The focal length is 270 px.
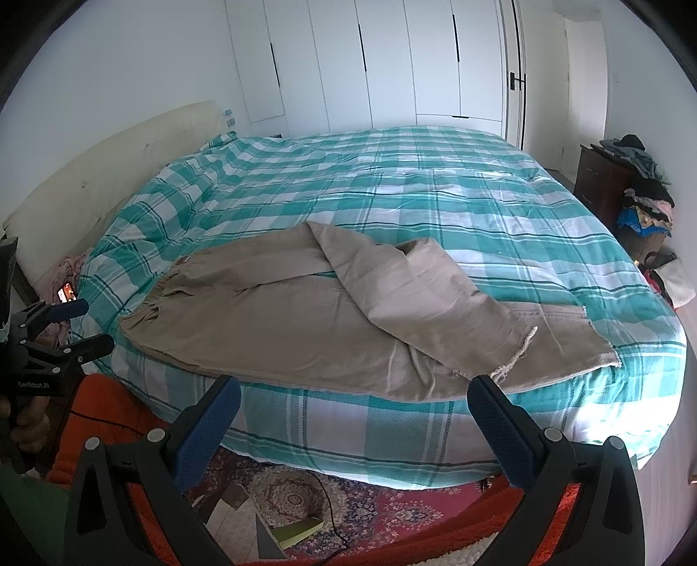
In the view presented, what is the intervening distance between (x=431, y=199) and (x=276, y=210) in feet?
1.472

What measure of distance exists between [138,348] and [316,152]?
1.194 m

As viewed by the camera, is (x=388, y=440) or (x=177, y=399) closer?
(x=388, y=440)

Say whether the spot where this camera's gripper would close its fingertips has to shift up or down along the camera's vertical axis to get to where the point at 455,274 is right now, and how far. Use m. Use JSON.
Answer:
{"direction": "up", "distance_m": 0.076}

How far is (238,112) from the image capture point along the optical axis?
6.079ft

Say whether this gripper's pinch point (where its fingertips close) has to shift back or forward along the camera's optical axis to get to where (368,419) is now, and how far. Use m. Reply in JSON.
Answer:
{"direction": "forward", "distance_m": 0.164}

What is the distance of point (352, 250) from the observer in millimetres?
468

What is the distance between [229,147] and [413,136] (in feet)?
3.276

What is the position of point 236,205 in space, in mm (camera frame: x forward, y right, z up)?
(851, -413, 336)

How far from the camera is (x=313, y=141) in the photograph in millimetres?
1390

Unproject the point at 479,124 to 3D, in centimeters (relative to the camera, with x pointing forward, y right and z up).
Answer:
(177.7, 110.3, 152.1)

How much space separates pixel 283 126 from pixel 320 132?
1.197 feet

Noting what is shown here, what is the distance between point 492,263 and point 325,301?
32.8 cm

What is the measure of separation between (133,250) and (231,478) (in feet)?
2.476

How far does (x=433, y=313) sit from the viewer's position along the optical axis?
38.5cm

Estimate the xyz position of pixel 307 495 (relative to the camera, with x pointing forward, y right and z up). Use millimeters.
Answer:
(590, -123, -541)

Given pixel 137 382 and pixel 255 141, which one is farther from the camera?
pixel 255 141

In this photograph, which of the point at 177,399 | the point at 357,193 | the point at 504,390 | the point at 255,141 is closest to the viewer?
the point at 504,390

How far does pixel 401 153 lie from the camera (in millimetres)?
1005

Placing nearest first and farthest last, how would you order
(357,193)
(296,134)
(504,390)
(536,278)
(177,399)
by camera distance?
(504,390) → (177,399) → (536,278) → (357,193) → (296,134)

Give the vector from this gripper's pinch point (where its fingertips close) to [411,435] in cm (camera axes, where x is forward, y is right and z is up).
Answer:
(15.3, 6.8, -12.4)

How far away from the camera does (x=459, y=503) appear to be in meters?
0.518

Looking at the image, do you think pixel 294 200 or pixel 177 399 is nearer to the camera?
pixel 177 399

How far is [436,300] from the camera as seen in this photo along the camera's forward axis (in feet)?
1.296

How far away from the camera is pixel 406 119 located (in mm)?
1889

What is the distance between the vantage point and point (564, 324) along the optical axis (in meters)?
0.324

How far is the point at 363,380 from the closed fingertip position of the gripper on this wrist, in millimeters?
180
